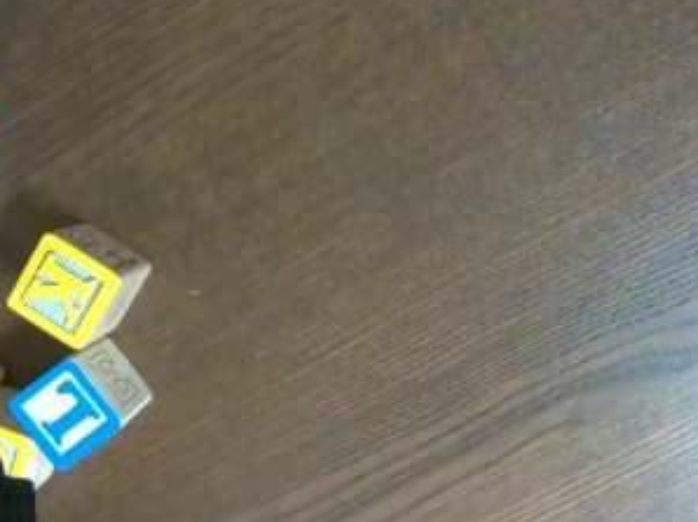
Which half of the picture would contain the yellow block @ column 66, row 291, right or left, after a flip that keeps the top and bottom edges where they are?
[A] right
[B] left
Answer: [A]
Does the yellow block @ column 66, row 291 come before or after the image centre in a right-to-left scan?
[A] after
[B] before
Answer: [A]
